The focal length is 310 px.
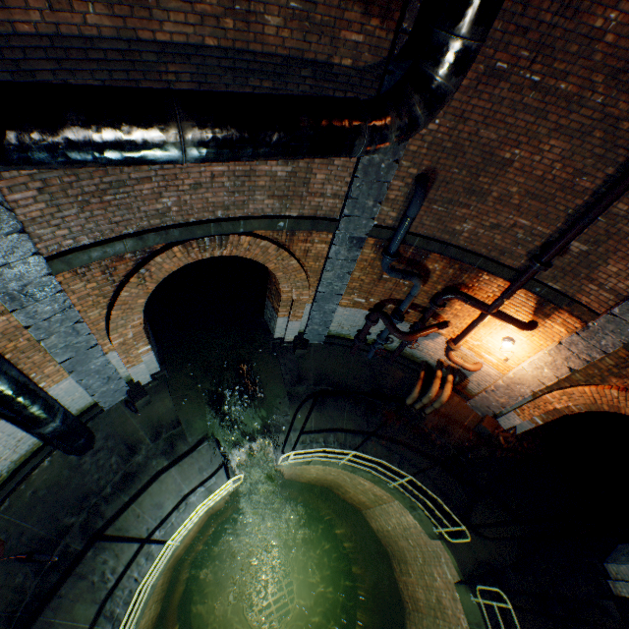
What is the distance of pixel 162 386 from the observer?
8.26 metres

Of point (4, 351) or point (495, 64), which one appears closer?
point (495, 64)

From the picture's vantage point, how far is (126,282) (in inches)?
217

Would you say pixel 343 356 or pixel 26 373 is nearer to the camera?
pixel 26 373

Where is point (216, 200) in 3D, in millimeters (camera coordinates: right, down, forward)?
(-1655, -1938, 5324)

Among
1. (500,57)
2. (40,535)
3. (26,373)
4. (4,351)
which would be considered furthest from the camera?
(40,535)

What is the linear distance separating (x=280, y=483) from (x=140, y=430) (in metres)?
7.15

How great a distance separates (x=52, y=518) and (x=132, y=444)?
1.81 m

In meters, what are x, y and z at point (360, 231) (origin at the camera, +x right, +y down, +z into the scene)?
(0.93, -1.68, 6.37)

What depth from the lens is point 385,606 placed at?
12055 millimetres

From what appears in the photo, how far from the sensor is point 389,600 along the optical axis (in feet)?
38.8

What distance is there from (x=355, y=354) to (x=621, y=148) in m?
7.24

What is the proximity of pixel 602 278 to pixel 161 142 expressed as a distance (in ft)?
24.3

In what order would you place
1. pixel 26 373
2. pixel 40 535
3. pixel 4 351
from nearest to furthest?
pixel 4 351 → pixel 26 373 → pixel 40 535

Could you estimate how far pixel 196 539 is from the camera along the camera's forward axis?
11.3 m

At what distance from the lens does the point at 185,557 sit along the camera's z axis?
37.6 feet

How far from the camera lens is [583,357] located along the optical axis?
6.62 m

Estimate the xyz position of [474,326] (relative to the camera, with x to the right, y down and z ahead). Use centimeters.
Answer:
(378, 29, 745)

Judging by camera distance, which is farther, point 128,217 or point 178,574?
point 178,574

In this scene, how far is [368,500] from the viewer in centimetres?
1097

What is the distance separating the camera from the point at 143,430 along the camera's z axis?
7.71 m

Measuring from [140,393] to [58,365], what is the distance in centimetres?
213

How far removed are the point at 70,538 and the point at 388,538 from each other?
955 cm
